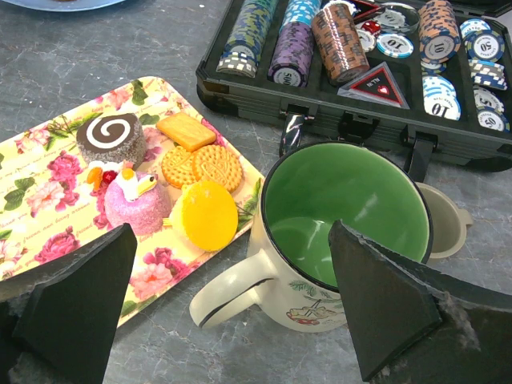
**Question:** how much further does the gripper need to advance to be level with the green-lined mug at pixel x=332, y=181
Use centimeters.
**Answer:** about 8.6 cm

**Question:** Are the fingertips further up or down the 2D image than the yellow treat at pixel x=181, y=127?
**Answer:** down

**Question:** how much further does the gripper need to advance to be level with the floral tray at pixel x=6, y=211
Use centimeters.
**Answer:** about 9.6 cm

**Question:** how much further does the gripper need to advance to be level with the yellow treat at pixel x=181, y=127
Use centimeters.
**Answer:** about 18.4 cm

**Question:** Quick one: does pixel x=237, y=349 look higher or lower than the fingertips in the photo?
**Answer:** lower

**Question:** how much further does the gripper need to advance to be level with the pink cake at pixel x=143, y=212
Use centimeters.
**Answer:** about 8.3 cm

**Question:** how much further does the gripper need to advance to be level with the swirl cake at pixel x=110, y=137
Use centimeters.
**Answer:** about 15.0 cm

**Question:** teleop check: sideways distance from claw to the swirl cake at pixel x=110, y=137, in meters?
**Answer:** 0.109 m left

